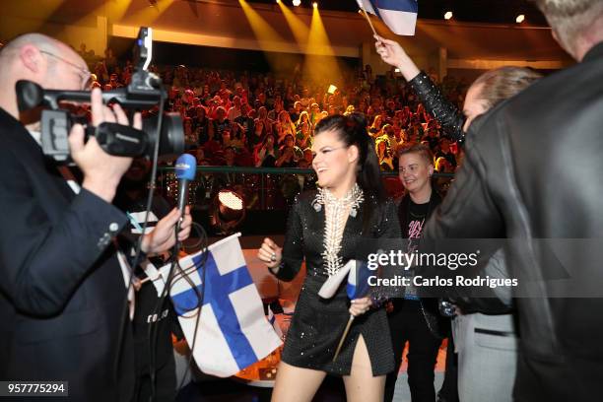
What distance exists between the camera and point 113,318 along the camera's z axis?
1.67 metres

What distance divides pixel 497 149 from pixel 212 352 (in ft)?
6.46

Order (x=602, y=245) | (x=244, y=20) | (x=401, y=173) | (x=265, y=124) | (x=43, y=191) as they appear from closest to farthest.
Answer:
(x=602, y=245) < (x=43, y=191) < (x=401, y=173) < (x=265, y=124) < (x=244, y=20)

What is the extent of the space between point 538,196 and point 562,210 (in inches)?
2.3

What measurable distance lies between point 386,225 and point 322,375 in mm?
847

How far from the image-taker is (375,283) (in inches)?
99.1

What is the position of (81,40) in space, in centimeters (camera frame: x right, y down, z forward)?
(-616, -448, 1429)

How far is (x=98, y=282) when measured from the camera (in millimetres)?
1646

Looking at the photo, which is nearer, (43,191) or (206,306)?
(43,191)

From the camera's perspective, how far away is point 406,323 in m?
3.36

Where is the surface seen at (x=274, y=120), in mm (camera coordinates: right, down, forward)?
(-576, -1708, 10867)

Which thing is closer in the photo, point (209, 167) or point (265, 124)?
point (209, 167)

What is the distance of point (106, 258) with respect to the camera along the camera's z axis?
1724 mm

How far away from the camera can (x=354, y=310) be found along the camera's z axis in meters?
2.40

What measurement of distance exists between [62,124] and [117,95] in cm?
19

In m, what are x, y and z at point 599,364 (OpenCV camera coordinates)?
(0.63, 0.34, 1.08)

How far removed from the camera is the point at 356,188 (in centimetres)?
280

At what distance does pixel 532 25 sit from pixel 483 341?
17.8m

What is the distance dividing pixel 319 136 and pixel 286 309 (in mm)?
2396

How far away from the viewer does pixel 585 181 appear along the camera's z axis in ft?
3.51

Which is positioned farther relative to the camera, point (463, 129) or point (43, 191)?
point (463, 129)

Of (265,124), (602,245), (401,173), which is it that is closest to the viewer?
(602,245)

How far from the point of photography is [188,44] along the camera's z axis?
15.8 m
